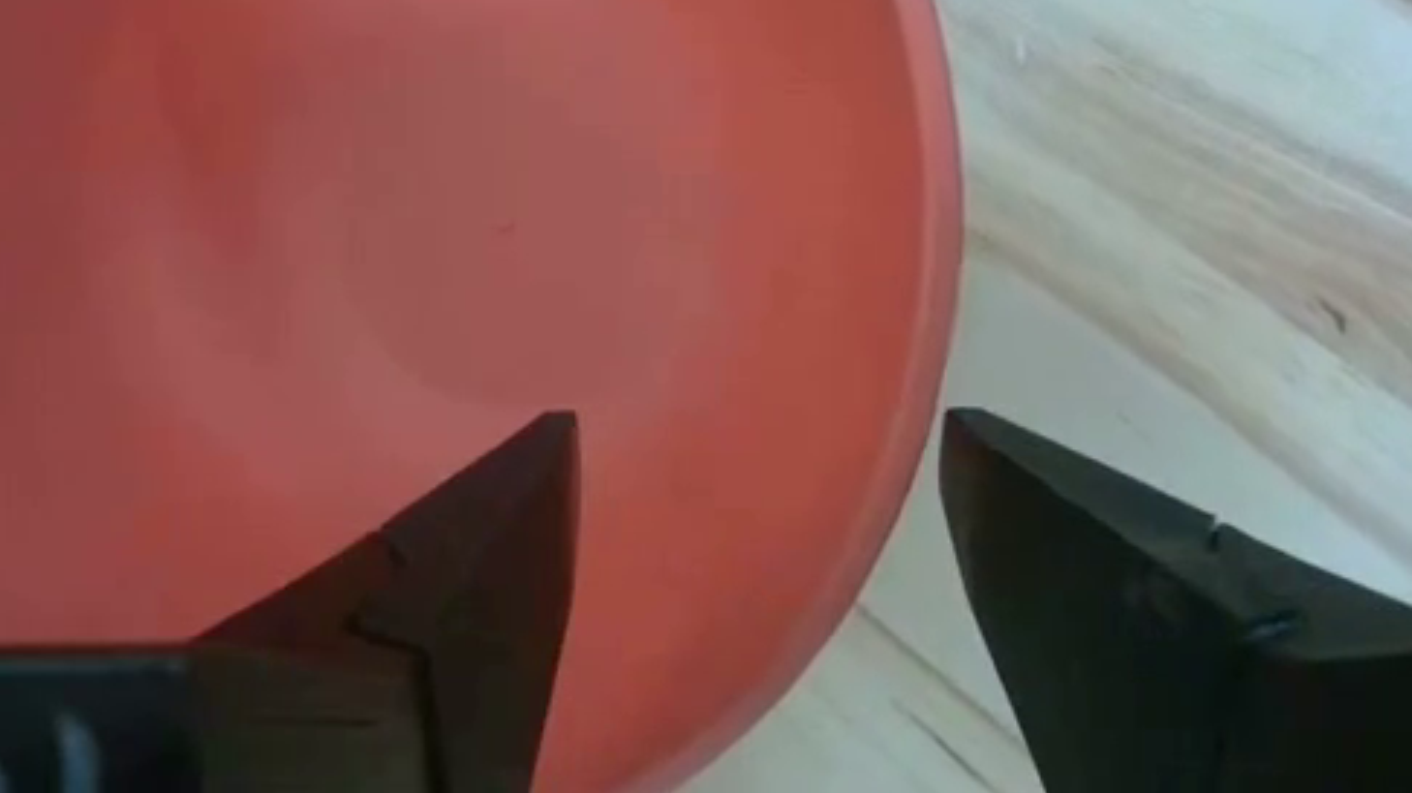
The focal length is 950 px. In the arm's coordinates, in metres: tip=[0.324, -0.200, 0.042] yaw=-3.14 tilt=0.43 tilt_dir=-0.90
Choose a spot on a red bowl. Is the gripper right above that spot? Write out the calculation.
Red bowl: pixel (361, 100)
Going straight down, the gripper lands at: (789, 413)
Gap right in the picture: about -0.075 m
Gap up in the picture: about 0.047 m
Picture right, in the arm's axes = (cos(yaw), sin(yaw)) = (cos(-3.14), sin(-3.14)) = (-1.000, -0.002)
Picture up, in the arm's axes = (-sin(yaw), cos(yaw)) = (0.002, -1.000)
Move = gap right * picture right + gap up * picture up = -0.075 * (-1.000, -0.002) + 0.047 * (0.002, -1.000) = (0.075, -0.047) m
Goal = tip + move = (0.324, -0.200) + (0.075, -0.047) = (0.399, -0.247) m
Length of the move = sqrt(0.075^2 + (-0.047)^2) = 0.089 m
Lined up (within 0.02 m)? 0.089 >= 0.02, so no
